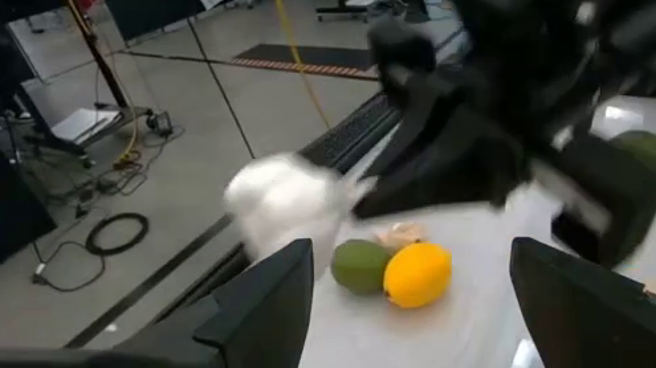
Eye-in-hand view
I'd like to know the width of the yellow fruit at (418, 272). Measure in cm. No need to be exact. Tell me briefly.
Around 6 cm across.
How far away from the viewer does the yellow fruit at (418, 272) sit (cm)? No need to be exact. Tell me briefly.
Roughly 37 cm.
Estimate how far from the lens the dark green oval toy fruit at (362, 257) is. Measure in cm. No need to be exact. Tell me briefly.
It's about 39 cm away.
